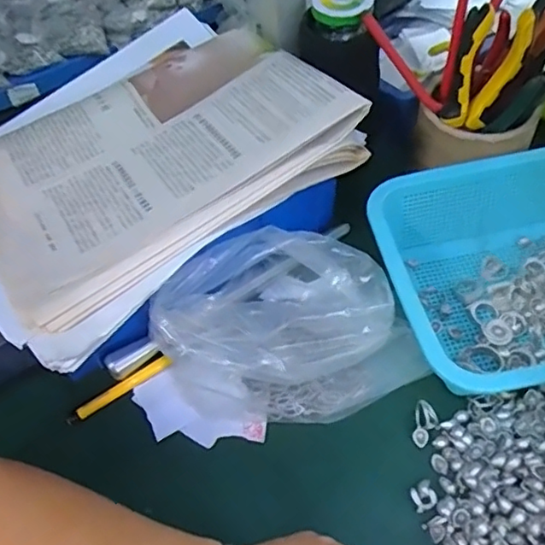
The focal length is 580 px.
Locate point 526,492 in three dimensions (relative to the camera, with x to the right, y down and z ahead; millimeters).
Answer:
(162, 140, 368)

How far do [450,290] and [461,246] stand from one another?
47mm

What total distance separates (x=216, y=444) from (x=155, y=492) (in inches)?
2.12

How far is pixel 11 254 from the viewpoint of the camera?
42.2cm

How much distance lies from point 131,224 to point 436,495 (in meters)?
0.281

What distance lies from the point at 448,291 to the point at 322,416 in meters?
0.153

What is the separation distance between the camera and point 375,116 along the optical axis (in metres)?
0.579

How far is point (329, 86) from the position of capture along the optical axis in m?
0.442

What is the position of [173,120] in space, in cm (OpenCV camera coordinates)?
(-8.2, -12.7, 48.4)

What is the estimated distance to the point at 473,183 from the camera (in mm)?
487

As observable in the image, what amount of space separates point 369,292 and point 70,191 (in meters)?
0.243

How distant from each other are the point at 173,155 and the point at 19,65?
7.167 ft

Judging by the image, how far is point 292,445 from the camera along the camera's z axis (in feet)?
1.387

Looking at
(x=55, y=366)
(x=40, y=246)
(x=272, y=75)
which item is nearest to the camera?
(x=55, y=366)

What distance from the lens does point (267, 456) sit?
0.419 m

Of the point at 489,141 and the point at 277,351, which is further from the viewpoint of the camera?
the point at 489,141

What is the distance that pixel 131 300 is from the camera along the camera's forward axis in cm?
38.7

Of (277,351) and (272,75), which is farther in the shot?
(272,75)

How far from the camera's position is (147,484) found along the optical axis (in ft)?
1.360

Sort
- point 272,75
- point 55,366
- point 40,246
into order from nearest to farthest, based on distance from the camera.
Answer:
point 55,366 → point 40,246 → point 272,75

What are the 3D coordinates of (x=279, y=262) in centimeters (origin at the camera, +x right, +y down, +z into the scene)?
(0.6, -0.8, 50.4)

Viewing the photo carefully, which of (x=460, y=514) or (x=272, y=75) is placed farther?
(x=272, y=75)

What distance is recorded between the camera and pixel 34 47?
218.1 cm
